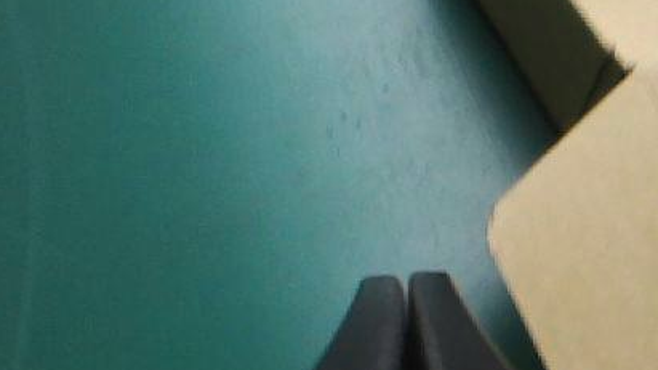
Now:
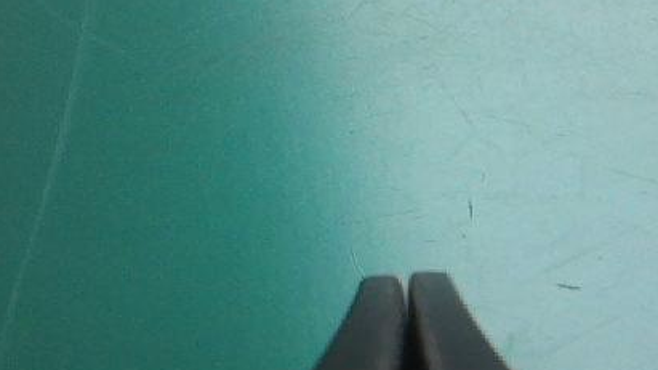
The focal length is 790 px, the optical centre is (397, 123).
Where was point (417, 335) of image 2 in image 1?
on the gripper
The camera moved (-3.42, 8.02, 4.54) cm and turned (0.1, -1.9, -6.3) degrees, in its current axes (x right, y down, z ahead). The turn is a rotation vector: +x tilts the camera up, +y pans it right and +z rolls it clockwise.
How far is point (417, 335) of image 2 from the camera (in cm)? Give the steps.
Match in image 1: it moves with the camera, so can't triangulate
Depth by eye ≈ 9.7 cm
